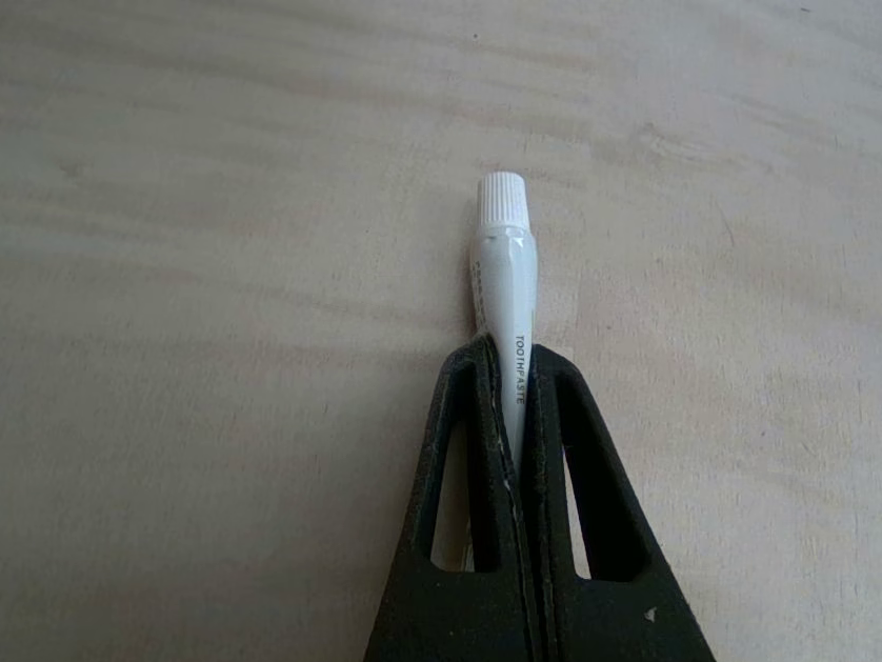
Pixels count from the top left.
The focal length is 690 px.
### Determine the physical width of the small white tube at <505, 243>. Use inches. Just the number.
0.4

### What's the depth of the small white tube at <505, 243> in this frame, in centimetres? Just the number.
12.3

